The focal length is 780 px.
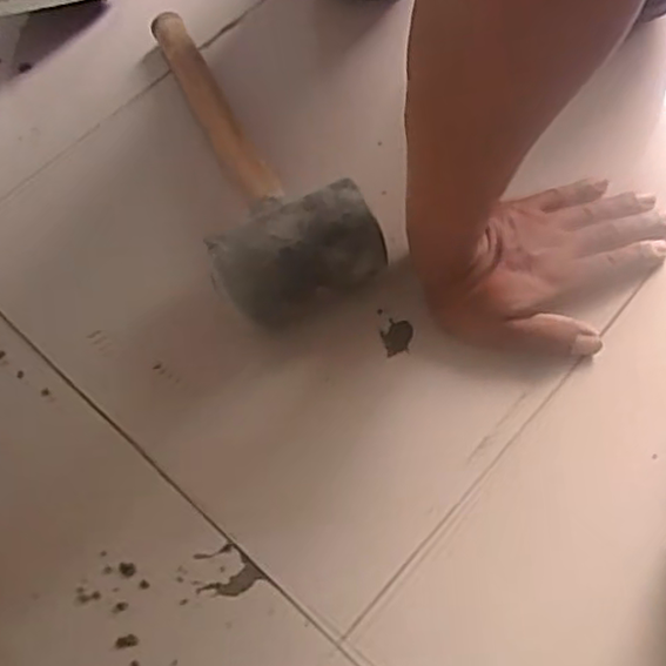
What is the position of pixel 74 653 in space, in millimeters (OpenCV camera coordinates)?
(-137, 171, 442)

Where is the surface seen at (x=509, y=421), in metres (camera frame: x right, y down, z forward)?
(0.107, 0.053, 0.470)

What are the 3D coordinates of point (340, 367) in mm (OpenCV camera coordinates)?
(5, 21, 505)

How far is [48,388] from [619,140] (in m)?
0.421

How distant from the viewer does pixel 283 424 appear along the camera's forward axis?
0.493 m

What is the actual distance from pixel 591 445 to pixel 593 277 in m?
0.106

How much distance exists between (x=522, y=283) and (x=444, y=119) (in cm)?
14.8

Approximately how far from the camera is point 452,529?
446 millimetres

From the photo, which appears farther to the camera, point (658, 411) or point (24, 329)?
point (24, 329)

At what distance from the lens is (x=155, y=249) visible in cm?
56.2

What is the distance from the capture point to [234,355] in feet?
1.711

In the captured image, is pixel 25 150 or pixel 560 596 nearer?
pixel 560 596

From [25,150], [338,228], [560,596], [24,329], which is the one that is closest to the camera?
[560,596]

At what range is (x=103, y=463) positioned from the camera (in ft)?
1.617

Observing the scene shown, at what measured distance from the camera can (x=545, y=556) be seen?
43.5 centimetres

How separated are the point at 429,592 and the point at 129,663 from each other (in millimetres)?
163

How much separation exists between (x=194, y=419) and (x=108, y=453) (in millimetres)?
54

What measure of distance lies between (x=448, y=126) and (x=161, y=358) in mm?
258

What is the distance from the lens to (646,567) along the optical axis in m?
0.421

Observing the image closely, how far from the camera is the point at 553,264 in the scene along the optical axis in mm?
484

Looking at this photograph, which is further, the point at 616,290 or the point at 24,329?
the point at 24,329

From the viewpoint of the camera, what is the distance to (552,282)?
18.81 inches

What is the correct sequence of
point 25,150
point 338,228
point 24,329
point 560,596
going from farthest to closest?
point 25,150
point 24,329
point 338,228
point 560,596
